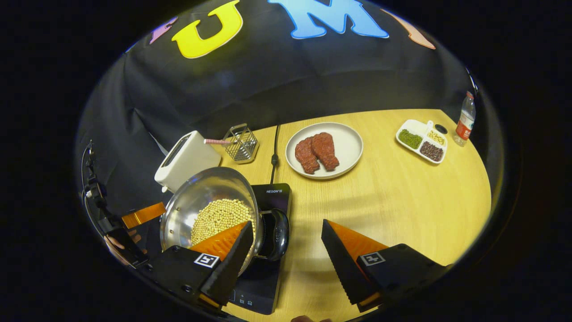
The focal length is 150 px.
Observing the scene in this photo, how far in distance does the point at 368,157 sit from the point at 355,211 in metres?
0.162

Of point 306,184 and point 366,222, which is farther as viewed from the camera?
point 306,184

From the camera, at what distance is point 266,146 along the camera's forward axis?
0.492 m

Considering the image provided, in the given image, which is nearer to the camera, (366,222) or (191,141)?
(366,222)

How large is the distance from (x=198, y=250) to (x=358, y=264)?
4.45 inches

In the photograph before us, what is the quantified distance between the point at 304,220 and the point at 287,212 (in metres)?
0.059

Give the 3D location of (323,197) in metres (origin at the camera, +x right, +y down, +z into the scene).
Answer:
(0.078, 0.083, 0.299)

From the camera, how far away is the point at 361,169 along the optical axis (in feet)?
1.018

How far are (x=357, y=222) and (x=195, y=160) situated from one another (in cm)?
48.3

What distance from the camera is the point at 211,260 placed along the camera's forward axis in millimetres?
61

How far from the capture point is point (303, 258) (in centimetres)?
21.7

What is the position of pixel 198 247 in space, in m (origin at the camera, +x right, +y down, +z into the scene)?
(-0.070, 0.074, 0.078)

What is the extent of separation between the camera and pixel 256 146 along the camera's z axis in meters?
0.484

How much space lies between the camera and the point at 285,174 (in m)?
0.379

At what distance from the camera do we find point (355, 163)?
29.9 cm

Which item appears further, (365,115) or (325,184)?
(365,115)

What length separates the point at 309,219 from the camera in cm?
27.6
